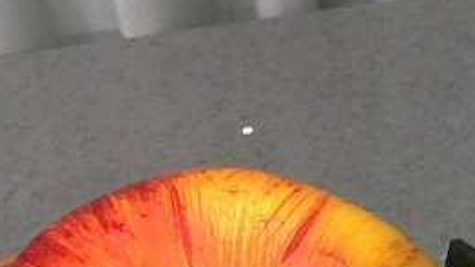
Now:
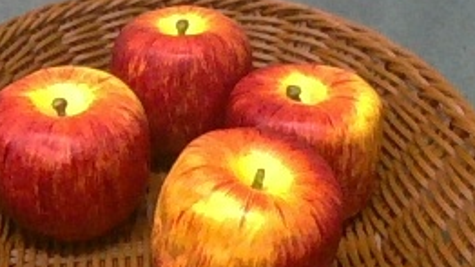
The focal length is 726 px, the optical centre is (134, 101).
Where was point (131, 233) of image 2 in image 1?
out of view
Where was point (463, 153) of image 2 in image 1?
out of view
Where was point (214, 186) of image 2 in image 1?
out of view
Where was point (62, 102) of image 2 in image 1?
out of view
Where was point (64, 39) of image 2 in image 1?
out of view
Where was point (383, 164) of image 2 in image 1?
out of view
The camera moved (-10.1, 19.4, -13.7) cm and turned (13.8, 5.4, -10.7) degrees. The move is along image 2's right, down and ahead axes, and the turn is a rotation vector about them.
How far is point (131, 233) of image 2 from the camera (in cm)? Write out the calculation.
Match in image 1: out of view, so can't triangulate
Depth by eye ≈ 32.0 cm
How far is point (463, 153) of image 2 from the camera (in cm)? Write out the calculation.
Match in image 1: out of view, so can't triangulate
Depth by eye ≈ 29.6 cm
